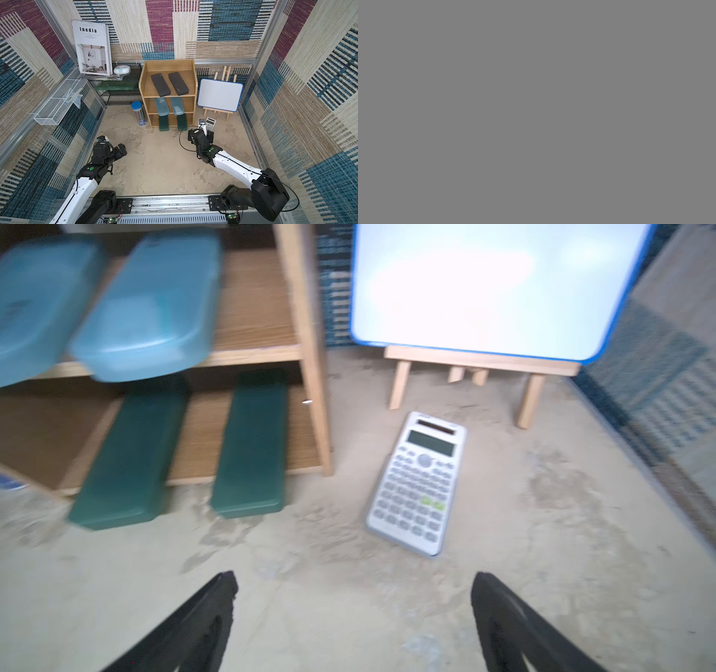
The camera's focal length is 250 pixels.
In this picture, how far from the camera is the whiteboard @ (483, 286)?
28.7 cm

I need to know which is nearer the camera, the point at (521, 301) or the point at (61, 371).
The point at (61, 371)

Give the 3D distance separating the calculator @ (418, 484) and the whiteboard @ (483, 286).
22.4 cm

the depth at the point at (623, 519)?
28.3 cm

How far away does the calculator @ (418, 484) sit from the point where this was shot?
29.4 cm

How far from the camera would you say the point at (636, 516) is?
28.6 cm

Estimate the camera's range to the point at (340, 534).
27.8 cm

